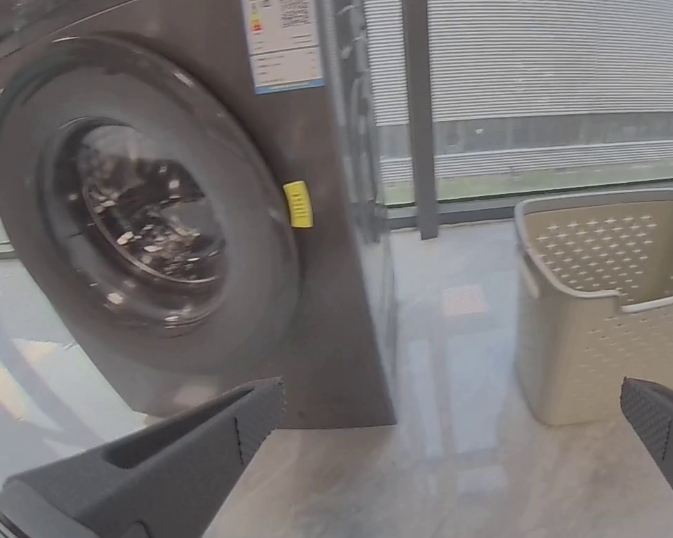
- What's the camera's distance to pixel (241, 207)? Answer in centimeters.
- 41 centimeters
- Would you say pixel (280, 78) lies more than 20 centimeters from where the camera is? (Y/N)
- Y
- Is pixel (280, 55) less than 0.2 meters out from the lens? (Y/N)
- N
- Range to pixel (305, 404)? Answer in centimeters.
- 64 centimeters
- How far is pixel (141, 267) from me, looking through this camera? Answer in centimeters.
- 58 centimeters
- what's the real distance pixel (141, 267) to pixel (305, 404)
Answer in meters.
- 0.35 meters
